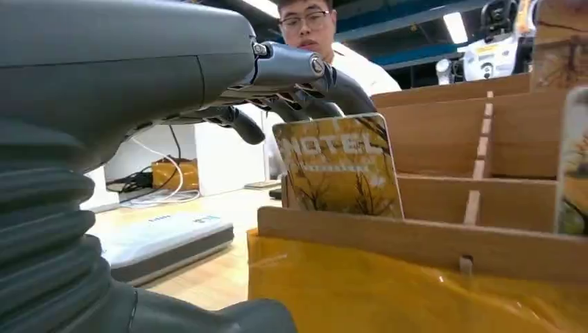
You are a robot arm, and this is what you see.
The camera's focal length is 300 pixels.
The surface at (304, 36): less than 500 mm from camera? No.
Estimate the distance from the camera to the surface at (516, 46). 1491 mm.
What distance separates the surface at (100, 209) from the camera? 502 mm.
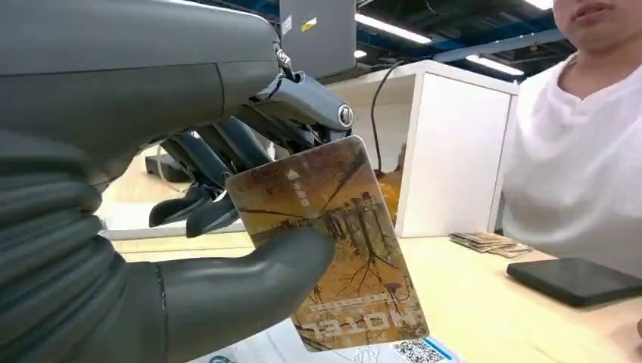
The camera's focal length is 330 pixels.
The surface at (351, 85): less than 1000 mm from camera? Yes.
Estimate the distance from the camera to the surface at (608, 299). 325 mm.
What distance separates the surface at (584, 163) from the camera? 531 mm.
